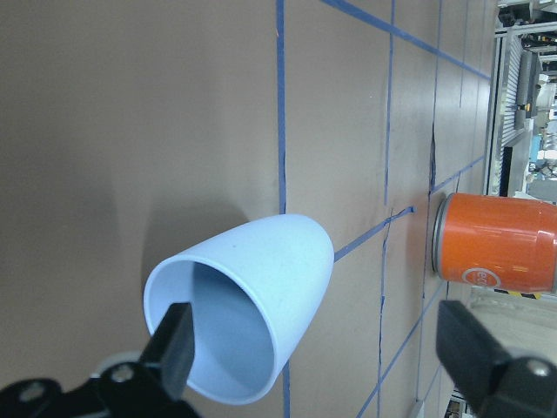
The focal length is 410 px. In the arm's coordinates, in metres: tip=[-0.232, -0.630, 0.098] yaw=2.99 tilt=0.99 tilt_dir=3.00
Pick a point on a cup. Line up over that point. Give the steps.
Cup: pixel (254, 282)
Going straight down, the gripper lands at: (253, 289)
Error right in the image ≈ 0.003 m
Error up in the image ≈ 0.001 m
Image right, in the arm's axes = (cos(yaw), sin(yaw)) = (cos(2.99), sin(2.99)) = (-0.989, 0.151)
Image up, in the arm's axes = (-sin(yaw), cos(yaw)) = (-0.151, -0.989)
Move = error right × image right + error up × image up = 0.003 × (-0.989, 0.151) + 0.001 × (-0.151, -0.989) = (-0.003, -0.001) m
New position = tip + move = (-0.232, -0.630) + (-0.003, -0.001) = (-0.235, -0.631) m
Length of the move = √((-0.003)² + (-0.001)²) = 0.003 m
Lined up before the move (within 0.02 m)? 0.003 < 0.02, so yes
